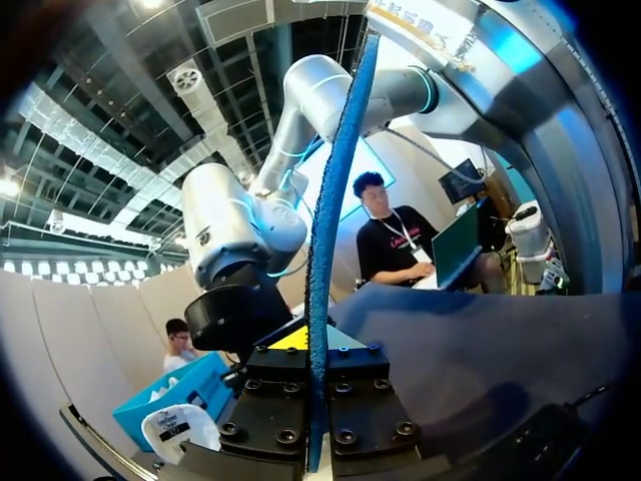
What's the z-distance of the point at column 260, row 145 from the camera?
538.4 cm

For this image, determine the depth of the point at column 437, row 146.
240.4 cm

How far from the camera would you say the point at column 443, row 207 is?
219.8 cm

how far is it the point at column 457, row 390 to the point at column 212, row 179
41.2 cm

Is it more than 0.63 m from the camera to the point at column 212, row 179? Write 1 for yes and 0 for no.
0

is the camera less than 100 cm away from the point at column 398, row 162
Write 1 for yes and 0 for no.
0

